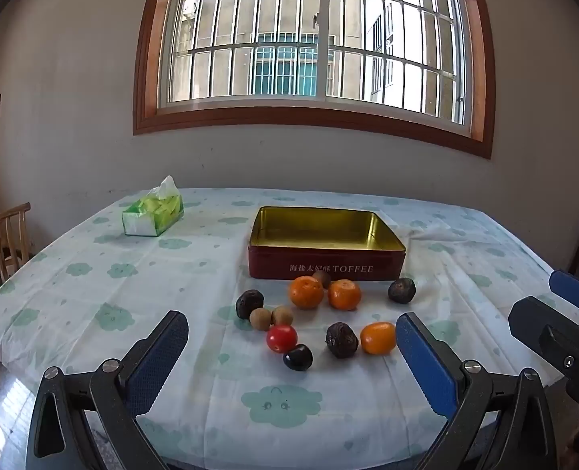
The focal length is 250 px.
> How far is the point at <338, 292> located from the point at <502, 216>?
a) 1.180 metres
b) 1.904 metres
a) 1.180 metres
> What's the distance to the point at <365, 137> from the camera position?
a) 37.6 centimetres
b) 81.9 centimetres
b) 81.9 centimetres
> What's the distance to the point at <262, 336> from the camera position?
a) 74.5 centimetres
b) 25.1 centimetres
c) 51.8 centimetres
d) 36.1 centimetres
b) 25.1 centimetres
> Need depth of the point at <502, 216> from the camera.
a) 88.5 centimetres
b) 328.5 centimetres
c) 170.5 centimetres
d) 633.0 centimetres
a) 88.5 centimetres
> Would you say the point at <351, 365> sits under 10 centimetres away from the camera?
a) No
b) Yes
a) No
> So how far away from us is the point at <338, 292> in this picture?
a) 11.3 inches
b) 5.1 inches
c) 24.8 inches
a) 11.3 inches
